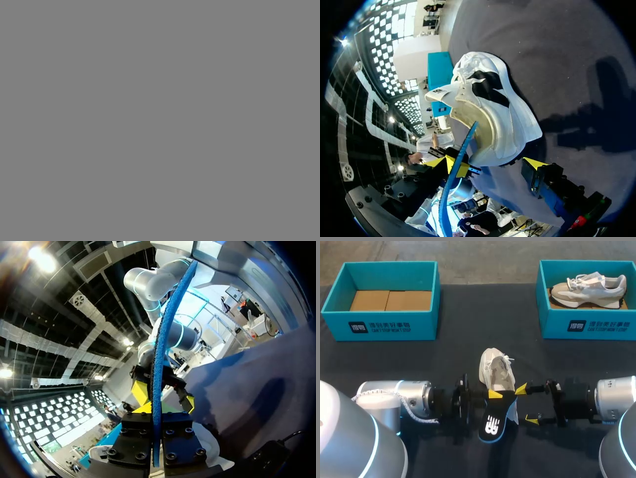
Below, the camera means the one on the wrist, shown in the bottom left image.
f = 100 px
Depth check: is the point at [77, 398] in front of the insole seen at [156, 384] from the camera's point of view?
No.
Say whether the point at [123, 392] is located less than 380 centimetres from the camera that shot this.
No.
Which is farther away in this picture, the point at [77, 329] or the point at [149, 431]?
The point at [77, 329].
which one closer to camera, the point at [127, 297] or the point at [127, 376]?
The point at [127, 297].
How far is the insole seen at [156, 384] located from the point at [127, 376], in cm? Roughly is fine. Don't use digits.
Seven hundred thirty-eight centimetres.
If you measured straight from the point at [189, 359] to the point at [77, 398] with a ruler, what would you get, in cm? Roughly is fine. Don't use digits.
Seven hundred fifty-eight centimetres.
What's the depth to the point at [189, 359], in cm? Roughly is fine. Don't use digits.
Four hundred ninety-five centimetres.
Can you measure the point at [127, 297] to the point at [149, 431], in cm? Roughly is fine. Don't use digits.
Five hundred fifty-five centimetres.
